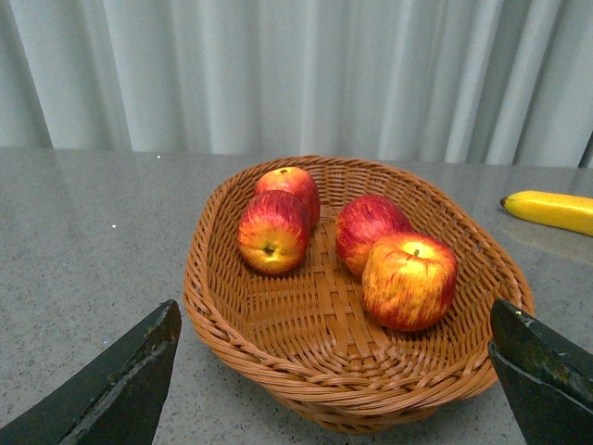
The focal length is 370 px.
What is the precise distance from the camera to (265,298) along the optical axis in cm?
31.5

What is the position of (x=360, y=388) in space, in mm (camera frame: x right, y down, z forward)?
(32, 79, 181)

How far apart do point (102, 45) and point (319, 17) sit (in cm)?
36.4

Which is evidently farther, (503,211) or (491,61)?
(491,61)

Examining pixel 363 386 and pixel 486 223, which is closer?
pixel 363 386

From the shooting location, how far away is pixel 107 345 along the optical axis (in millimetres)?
280

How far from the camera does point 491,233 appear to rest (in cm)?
44.5

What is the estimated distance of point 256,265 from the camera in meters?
0.328

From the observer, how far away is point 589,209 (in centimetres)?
42.9

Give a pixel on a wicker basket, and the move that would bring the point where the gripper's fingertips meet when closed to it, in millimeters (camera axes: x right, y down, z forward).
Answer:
[200,277], offset (-74, 12, 149)

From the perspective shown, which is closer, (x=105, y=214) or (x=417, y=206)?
(x=417, y=206)

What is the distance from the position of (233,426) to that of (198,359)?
6.0 centimetres

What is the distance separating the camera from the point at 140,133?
66.0 cm

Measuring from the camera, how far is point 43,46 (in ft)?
1.956

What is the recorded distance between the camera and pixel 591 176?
614mm

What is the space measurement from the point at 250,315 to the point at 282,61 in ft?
1.566

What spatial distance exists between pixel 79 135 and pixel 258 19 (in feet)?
1.266

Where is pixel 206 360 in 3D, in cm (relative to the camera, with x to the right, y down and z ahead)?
(-6.6, 9.6, 26.8)
